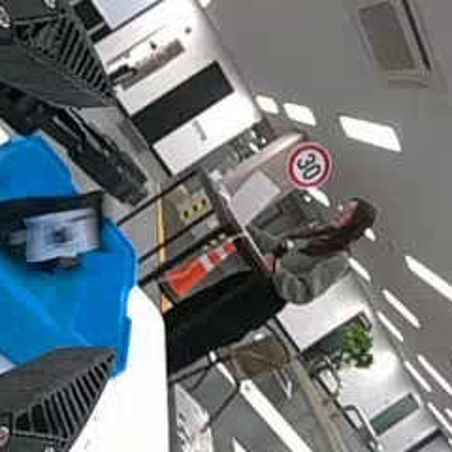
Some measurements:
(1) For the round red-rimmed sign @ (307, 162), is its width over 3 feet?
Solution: No.
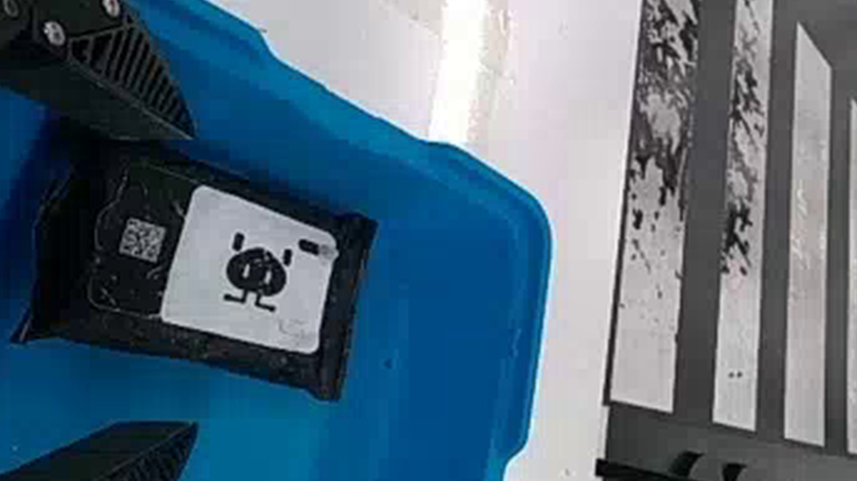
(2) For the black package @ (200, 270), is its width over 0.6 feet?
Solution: No.
